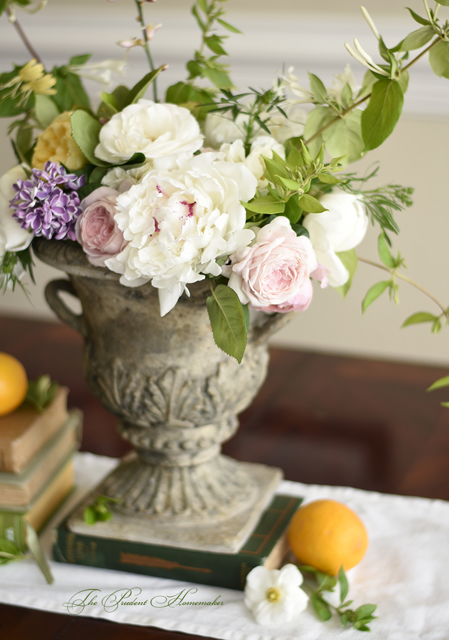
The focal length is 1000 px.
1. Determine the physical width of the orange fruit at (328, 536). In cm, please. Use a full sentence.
Edge to edge, the orange fruit at (328, 536) spans 7.2 centimetres.
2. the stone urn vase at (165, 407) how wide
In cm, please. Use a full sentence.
The span of the stone urn vase at (165, 407) from edge to edge is 27.6 centimetres.
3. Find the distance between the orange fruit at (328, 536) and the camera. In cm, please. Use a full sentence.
In this image, the depth of the orange fruit at (328, 536) is roughly 89.8 centimetres.
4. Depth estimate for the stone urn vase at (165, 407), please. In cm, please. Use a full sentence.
The stone urn vase at (165, 407) has a depth from the camera of 91.7 centimetres.
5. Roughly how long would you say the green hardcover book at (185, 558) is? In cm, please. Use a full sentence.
The length of the green hardcover book at (185, 558) is about 21.6 centimetres.
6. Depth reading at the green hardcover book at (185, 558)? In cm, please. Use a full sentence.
The scene depth at the green hardcover book at (185, 558) is 92.1 centimetres.
